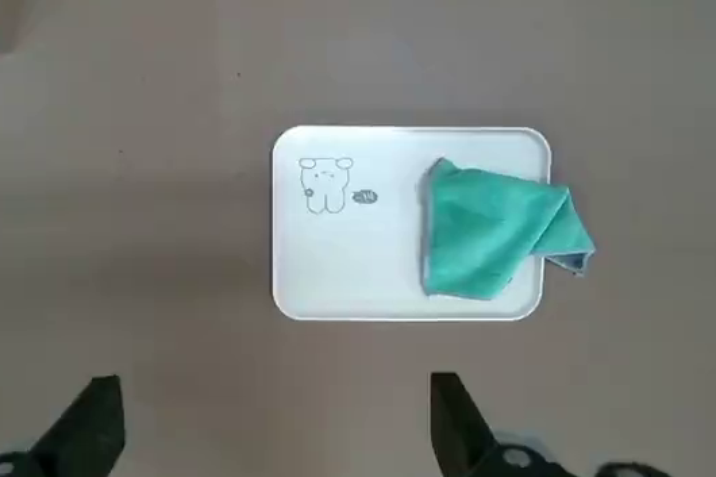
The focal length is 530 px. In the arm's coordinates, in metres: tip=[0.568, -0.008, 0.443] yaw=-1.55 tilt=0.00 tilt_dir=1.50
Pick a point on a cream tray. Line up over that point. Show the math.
Cream tray: pixel (342, 258)
Spot straight below the gripper: (305, 198)
Gap right in the picture ≈ 0.042 m
Gap up in the picture ≈ -0.070 m
Picture right, in the arm's axes = (cos(yaw), sin(yaw)) = (cos(-1.55), sin(-1.55)) = (0.021, -1.000)
Picture up, in the arm's axes = (-sin(yaw), cos(yaw)) = (1.000, 0.021)
Move = gap right * picture right + gap up * picture up = 0.042 * (0.021, -1.000) + (-0.070) * (1.000, 0.021) = (-0.069, -0.043) m
Target = tip + move = (0.568, -0.008) + (-0.069, -0.043) = (0.499, -0.051) m
Distance to move = sqrt((-0.069)^2 + (-0.043)^2) = 0.081 m
Lined up before moving (within 0.02 m)? 0.081 >= 0.02, so no
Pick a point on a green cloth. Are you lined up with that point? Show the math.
Green cloth: pixel (491, 230)
Spot straight below the gripper: (305, 198)
Gap right in the picture ≈ 0.197 m
Gap up in the picture ≈ -0.032 m
Picture right, in the arm's axes = (cos(yaw), sin(yaw)) = (cos(-1.55), sin(-1.55)) = (0.021, -1.000)
Picture up, in the arm's axes = (-sin(yaw), cos(yaw)) = (1.000, 0.021)
Move = gap right * picture right + gap up * picture up = 0.197 * (0.021, -1.000) + (-0.032) * (1.000, 0.021) = (-0.028, -0.198) m
Target = tip + move = (0.568, -0.008) + (-0.028, -0.198) = (0.540, -0.206) m
Distance to move = sqrt((-0.028)^2 + (-0.198)^2) = 0.200 m
Lined up (within 0.02 m)? 0.200 >= 0.02, so no
